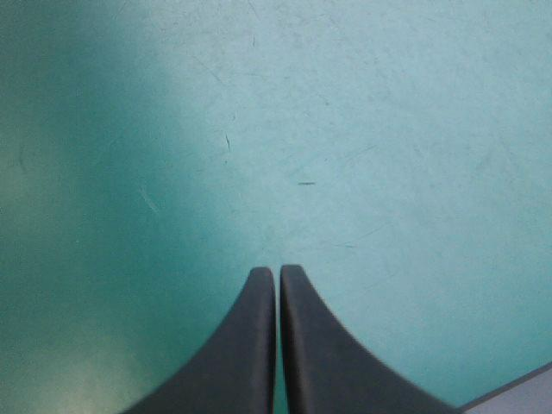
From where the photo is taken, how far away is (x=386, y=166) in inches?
9.32

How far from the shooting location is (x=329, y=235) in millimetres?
224

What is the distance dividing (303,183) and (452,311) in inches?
3.86

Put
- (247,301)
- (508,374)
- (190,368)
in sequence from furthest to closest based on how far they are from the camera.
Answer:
1. (508,374)
2. (247,301)
3. (190,368)

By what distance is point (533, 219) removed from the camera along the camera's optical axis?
22.6cm

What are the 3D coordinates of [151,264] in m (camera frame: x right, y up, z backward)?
(-0.062, -0.040, -0.220)

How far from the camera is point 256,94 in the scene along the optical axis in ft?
0.828

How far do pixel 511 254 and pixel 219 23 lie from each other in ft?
0.698

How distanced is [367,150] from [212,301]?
0.384ft

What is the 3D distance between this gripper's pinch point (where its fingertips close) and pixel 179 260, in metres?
0.112

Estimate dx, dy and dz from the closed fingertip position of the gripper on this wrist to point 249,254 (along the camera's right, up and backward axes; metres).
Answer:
(-0.013, -0.004, -0.101)

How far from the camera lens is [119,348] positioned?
20.7 cm

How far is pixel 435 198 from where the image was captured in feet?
0.755

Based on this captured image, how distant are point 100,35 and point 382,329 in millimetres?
236

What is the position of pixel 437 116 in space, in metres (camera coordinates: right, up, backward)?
(0.095, 0.040, -0.246)

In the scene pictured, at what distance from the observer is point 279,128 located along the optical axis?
0.245 meters

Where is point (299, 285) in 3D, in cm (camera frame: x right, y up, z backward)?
(0.6, -2.4, -10.2)

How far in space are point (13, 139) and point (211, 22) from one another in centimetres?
13.5

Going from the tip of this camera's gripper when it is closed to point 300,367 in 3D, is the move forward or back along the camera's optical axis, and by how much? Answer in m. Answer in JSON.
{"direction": "back", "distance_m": 0.049}

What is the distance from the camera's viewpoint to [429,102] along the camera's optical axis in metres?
0.249

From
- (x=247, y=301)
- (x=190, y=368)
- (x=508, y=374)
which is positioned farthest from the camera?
(x=508, y=374)

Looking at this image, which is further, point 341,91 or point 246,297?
point 341,91

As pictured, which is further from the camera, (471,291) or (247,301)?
(471,291)

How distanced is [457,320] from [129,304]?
161 millimetres

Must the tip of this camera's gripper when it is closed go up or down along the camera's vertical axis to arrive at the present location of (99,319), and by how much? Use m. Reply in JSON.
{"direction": "down", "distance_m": 0.034}

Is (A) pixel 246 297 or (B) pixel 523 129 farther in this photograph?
(B) pixel 523 129

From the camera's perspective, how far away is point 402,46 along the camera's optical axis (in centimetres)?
26.2
